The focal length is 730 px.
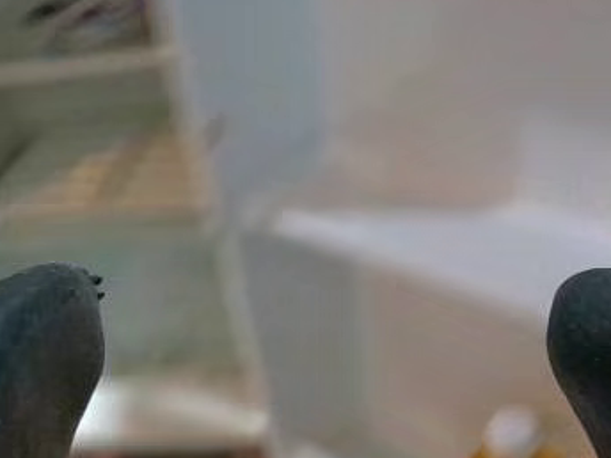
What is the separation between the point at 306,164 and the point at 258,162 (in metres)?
0.032

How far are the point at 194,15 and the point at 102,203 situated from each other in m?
0.401

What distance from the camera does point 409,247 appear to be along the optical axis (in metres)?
0.383

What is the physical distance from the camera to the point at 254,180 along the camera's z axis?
432 millimetres

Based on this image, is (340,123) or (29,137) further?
(29,137)

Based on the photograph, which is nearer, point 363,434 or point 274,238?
point 274,238

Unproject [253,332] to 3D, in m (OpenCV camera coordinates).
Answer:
(-0.036, 0.070, 0.487)

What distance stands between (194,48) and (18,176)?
0.495 metres

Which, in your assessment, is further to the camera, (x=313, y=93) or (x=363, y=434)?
(x=363, y=434)

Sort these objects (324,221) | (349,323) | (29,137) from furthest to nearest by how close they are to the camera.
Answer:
(29,137) → (349,323) → (324,221)

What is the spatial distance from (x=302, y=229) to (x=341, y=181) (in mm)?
39

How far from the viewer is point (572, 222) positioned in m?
0.367

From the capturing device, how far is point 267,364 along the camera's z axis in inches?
19.89

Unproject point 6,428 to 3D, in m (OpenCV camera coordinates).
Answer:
(-0.029, 0.019, 0.068)

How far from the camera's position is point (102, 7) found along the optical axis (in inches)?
26.44

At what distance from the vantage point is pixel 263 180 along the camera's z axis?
17.09 inches

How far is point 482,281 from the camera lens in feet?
1.166

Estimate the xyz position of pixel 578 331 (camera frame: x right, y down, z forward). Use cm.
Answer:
(3.5, 1.3, 9.4)

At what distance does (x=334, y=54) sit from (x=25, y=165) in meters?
0.526

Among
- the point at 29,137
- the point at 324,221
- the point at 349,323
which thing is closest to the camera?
the point at 324,221

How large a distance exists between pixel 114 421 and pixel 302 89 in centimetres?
53.1

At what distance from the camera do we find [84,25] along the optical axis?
2.150 feet

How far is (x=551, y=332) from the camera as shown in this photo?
0.102m
